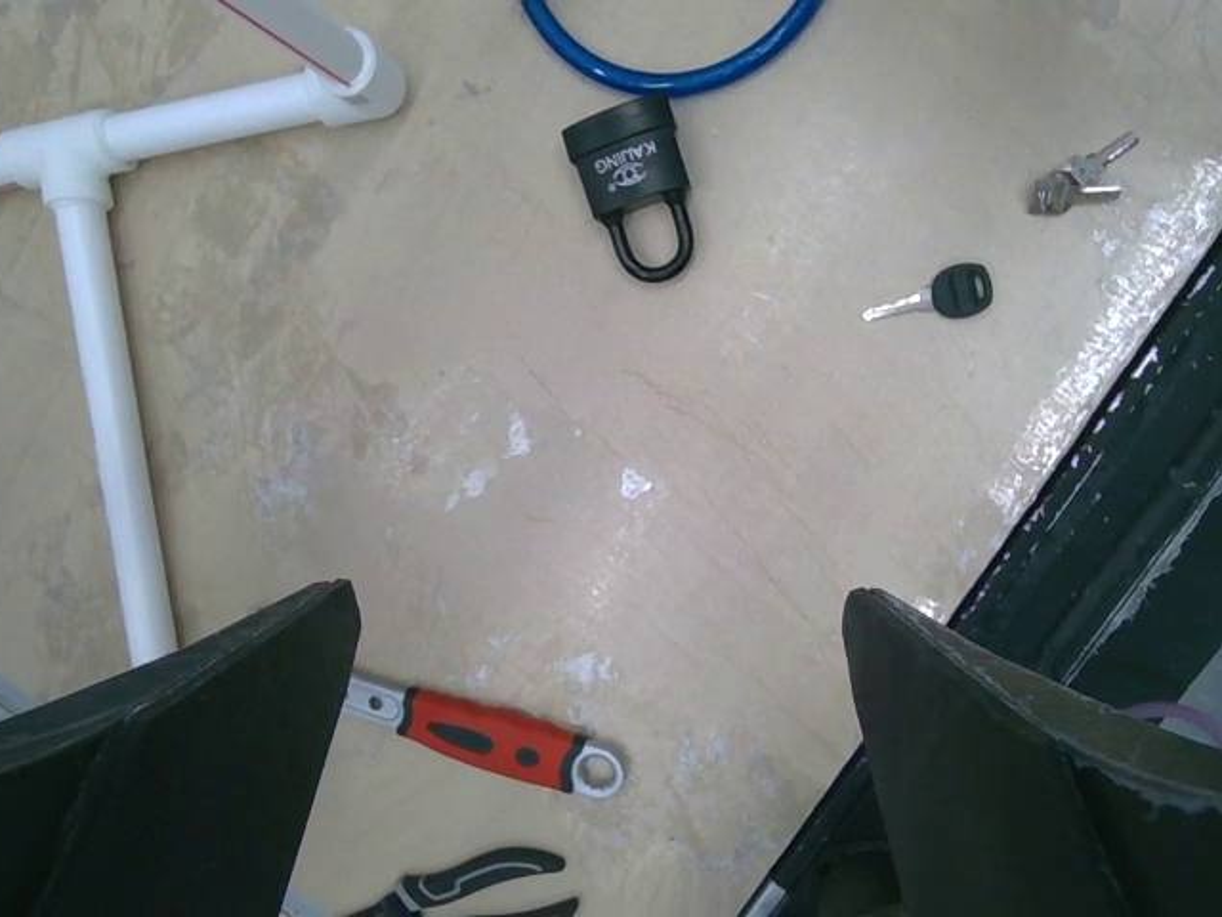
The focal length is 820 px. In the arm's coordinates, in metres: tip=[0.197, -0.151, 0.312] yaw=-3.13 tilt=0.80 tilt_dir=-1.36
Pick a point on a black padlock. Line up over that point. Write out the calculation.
Black padlock: pixel (625, 157)
Spot straight below the gripper: (729, 480)
Error right in the image ≈ -0.052 m
Error up in the image ≈ 0.163 m
Image right, in the arm's axes = (cos(yaw), sin(yaw)) = (cos(-3.13), sin(-3.13)) = (-1.000, -0.012)
Image up, in the arm's axes = (-sin(yaw), cos(yaw)) = (0.012, -1.000)
Move = error right × image right + error up × image up = -0.052 × (-1.000, -0.012) + 0.163 × (0.012, -1.000) = (0.054, -0.162) m
Target = tip + move = (0.197, -0.151) + (0.054, -0.162) = (0.251, -0.313) m
Length of the move = √(0.054² + (-0.162)²) = 0.171 m
Lined up already (within 0.02 m)? 0.171 ≥ 0.02, so no
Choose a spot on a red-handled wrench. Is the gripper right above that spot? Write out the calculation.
Red-handled wrench: pixel (501, 740)
Spot straight below the gripper: (729, 480)
Error right in the image ≈ -0.125 m
Error up in the image ≈ -0.149 m
Image right, in the arm's axes = (cos(yaw), sin(yaw)) = (cos(-3.13), sin(-3.13)) = (-1.000, -0.012)
Image up, in the arm's axes = (-sin(yaw), cos(yaw)) = (0.012, -1.000)
Move = error right × image right + error up × image up = -0.125 × (-1.000, -0.012) + (-0.149) × (0.012, -1.000) = (0.123, 0.150) m
Target = tip + move = (0.197, -0.151) + (0.123, 0.150) = (0.320, -0.001) m
Length of the move = √(0.123² + 0.150²) = 0.194 m
Lined up (within 0.02 m)? 0.194 ≥ 0.02, so no
